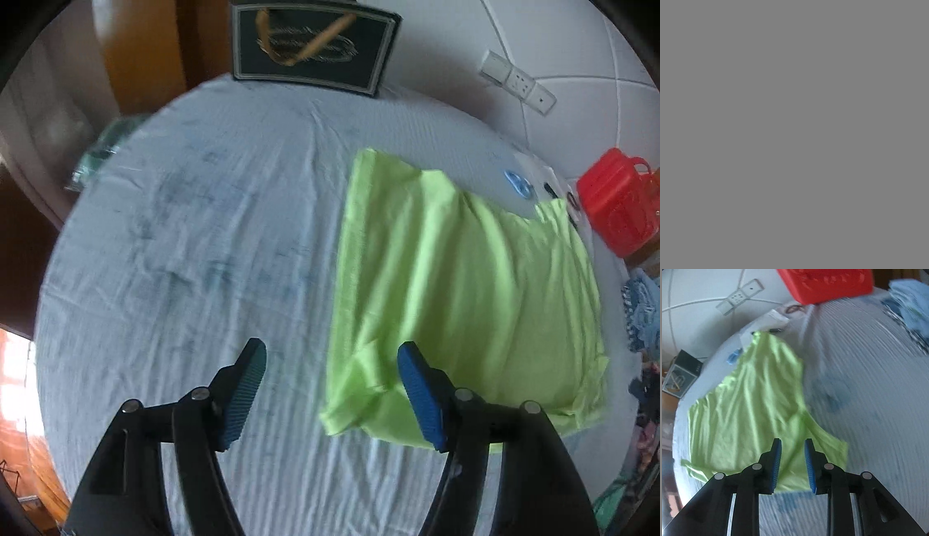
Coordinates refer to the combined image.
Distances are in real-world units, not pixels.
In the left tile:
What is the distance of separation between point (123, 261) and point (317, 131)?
284mm

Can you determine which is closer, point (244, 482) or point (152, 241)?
point (244, 482)

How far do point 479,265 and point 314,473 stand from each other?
0.876ft

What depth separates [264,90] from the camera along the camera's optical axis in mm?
329

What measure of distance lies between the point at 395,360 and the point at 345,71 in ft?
1.359

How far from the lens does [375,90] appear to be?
338mm

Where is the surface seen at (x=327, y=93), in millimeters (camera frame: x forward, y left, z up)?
(343, 5, 315)

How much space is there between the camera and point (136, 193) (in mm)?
229

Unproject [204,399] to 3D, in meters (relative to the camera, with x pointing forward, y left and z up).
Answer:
(0.067, 0.041, -0.038)

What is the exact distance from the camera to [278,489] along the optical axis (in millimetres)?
151

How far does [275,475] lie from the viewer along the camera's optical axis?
15.6 centimetres

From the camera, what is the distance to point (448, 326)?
0.718ft

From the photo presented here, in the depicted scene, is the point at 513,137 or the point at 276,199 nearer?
the point at 276,199

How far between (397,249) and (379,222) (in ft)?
0.109

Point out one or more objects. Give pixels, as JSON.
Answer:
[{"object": "dark box", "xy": [311, 43]}, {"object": "red basket", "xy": [617, 202]}]

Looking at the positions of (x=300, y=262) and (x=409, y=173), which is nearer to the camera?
(x=300, y=262)

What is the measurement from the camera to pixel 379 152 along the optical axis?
10.91 inches

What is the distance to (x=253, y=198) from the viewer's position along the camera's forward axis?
0.245 m
